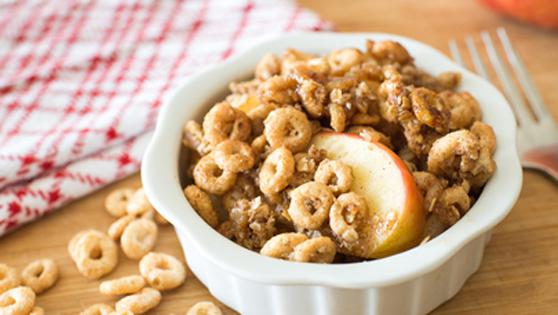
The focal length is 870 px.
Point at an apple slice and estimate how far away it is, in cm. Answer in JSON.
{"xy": [379, 192], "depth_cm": 23.0}
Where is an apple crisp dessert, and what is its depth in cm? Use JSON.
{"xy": [338, 154], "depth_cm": 24.1}
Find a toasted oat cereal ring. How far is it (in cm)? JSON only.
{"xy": [225, 124], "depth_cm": 25.0}
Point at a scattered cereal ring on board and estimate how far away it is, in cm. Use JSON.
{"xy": [94, 254], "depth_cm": 26.6}
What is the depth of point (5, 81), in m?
0.329
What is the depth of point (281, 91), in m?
0.250
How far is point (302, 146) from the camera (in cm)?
24.2
